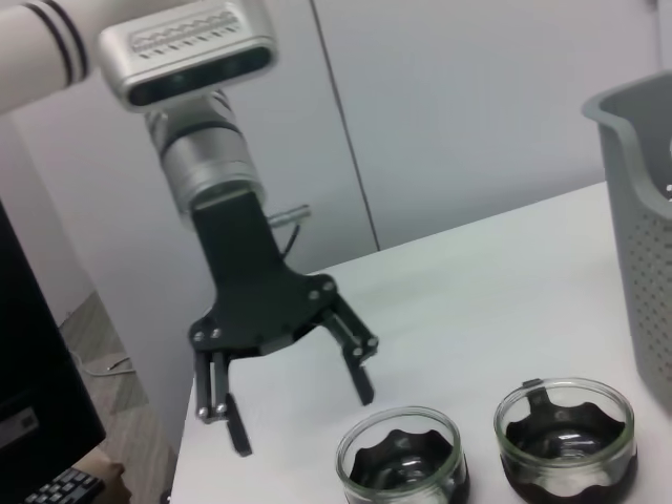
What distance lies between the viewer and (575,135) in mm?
770

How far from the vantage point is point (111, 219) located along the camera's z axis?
0.77 m

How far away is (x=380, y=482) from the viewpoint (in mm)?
387

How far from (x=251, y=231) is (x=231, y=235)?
0.01m

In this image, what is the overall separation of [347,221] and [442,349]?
0.29 m

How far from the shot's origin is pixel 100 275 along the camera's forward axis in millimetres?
798

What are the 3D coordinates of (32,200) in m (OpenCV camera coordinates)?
(-1.061, -0.192, 2.197)

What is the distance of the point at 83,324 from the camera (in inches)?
102.05

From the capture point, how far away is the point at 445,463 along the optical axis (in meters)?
0.36

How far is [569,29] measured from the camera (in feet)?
2.36

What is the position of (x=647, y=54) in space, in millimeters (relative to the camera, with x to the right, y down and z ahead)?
(349, -232, 736)

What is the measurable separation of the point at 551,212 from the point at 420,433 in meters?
0.40

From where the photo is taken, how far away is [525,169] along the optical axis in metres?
0.78

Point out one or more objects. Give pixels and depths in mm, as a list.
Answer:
- bin wall (643, 221): 342 mm

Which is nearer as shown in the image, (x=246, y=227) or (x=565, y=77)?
(x=246, y=227)

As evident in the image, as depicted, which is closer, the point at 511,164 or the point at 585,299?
the point at 585,299

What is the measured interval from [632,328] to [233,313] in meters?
0.25

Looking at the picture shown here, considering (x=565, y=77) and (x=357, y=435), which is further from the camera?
(x=565, y=77)
